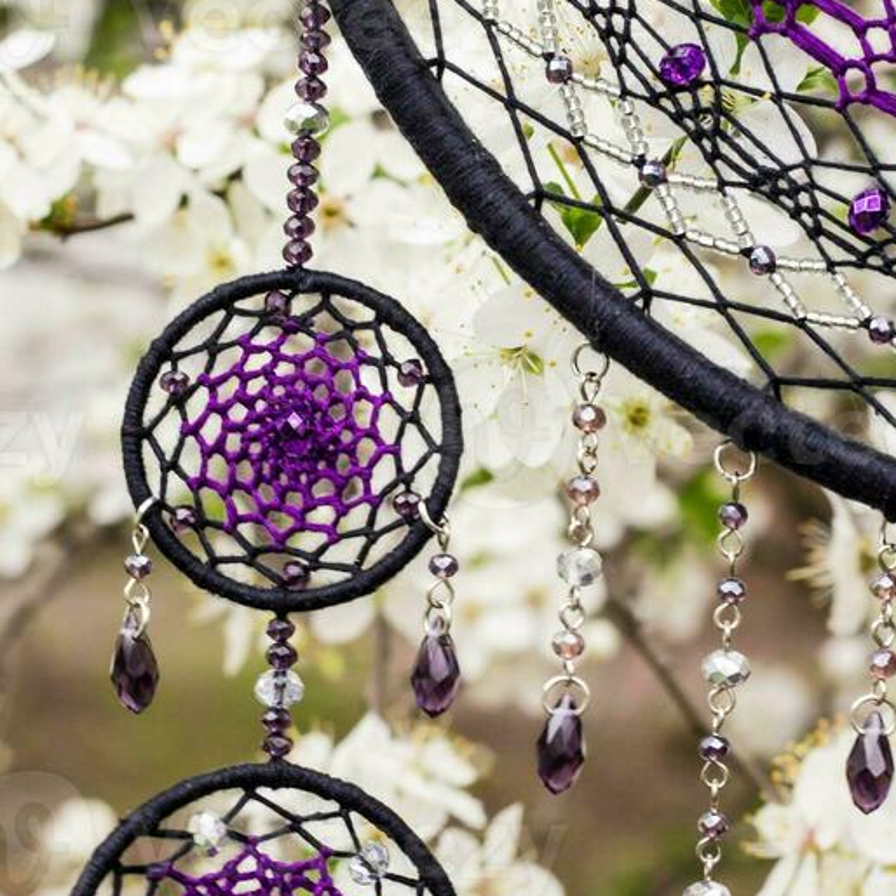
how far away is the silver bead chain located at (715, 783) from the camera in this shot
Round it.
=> 40 centimeters
